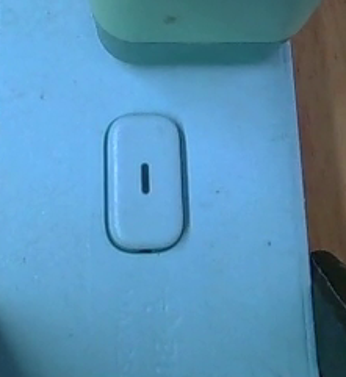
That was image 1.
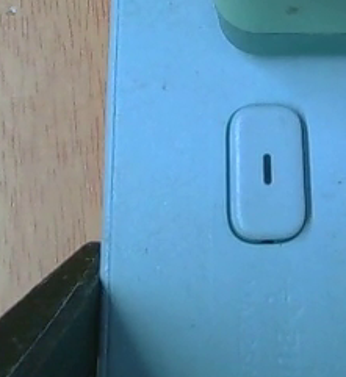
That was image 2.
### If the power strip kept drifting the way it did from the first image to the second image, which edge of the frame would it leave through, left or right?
Right.

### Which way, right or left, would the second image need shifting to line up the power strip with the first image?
Left.

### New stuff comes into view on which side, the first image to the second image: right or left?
Left.

